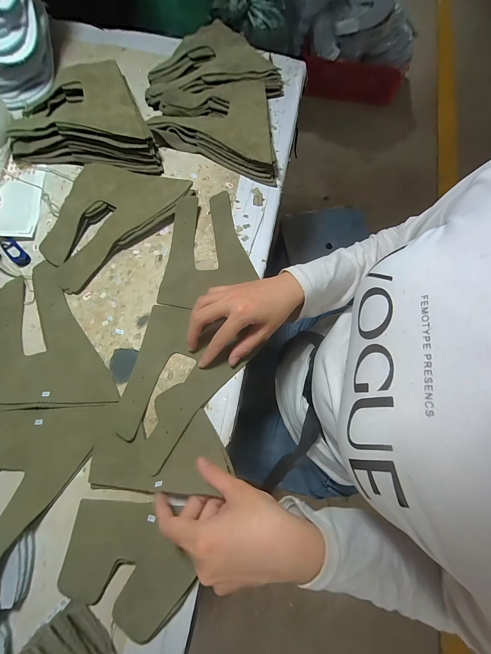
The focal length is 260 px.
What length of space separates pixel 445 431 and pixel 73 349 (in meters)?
0.367

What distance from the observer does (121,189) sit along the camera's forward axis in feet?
1.196

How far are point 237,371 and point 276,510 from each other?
0.144 m

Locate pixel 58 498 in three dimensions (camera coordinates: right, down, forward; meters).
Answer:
(-0.194, 0.179, 0.271)

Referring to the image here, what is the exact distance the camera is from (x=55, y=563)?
259 millimetres

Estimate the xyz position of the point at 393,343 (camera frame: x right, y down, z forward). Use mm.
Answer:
(112, 12, 196)

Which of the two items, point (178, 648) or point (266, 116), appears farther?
point (266, 116)

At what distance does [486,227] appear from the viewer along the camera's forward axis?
0.173 metres

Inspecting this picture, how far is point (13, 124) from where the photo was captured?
1.270ft

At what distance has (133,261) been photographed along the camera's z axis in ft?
1.171

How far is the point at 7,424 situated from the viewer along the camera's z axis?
11.42 inches

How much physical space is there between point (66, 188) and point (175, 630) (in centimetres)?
55.3

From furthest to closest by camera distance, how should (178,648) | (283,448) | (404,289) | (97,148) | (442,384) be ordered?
(283,448) → (97,148) → (178,648) → (404,289) → (442,384)

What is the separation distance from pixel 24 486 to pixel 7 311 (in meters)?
0.206

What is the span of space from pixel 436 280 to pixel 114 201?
0.390 meters

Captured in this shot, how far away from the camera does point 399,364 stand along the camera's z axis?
187 mm

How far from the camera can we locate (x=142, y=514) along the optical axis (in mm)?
271

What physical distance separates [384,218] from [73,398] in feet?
5.898

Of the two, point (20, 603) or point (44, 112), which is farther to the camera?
point (44, 112)

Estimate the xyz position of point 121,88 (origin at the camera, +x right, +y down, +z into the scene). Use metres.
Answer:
(-0.177, -0.341, 0.373)

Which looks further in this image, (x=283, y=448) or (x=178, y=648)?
(x=283, y=448)

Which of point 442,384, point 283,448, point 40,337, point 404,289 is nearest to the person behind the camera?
point 442,384

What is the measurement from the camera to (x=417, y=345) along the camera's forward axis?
0.180 m
